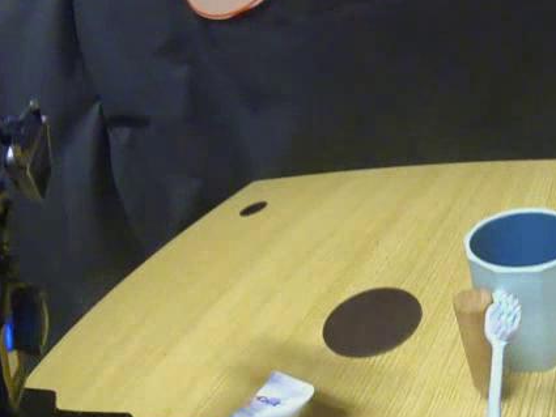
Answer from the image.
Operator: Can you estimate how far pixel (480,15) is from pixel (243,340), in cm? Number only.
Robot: 56.3
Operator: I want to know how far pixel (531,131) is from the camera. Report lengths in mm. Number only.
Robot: 566
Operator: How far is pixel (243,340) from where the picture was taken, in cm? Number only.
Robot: 42.4
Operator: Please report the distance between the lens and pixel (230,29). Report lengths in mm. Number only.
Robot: 790
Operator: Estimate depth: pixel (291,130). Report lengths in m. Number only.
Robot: 0.844
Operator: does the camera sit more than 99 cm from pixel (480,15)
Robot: No
